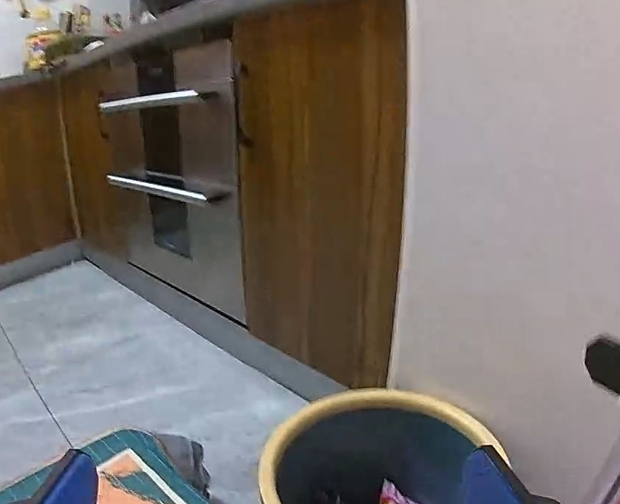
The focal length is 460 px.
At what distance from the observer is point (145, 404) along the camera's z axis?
2.954ft

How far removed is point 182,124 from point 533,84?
77.5 centimetres

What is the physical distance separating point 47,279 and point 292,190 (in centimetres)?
126.6

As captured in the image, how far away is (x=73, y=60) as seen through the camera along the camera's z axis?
4.121 ft

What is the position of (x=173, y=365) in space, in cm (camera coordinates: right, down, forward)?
(-33.0, 26.9, 104.3)

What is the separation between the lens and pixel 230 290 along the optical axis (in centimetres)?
99.4

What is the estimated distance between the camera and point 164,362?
41.64 inches

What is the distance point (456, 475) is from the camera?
1.591 feet

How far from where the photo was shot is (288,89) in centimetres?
72.1

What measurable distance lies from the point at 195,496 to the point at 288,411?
49.0cm

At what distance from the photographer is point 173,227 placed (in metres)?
1.103

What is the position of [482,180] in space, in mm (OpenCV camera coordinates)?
(169, -75, 427)

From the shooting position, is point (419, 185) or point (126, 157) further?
point (126, 157)

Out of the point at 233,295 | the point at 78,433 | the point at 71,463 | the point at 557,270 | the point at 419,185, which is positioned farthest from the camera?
the point at 233,295

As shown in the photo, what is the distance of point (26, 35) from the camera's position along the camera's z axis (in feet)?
5.566

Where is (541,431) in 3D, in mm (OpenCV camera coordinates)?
(260, 186, 430)

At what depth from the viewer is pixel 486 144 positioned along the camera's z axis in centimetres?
41.4

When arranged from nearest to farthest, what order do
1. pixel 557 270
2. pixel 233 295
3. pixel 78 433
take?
1. pixel 557 270
2. pixel 78 433
3. pixel 233 295

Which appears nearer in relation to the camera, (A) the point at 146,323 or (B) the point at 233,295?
(B) the point at 233,295

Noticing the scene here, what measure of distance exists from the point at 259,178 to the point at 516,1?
1.855 ft

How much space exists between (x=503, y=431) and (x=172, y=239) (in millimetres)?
908

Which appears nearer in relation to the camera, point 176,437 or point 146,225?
point 176,437

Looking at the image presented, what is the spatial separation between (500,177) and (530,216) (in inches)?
1.82
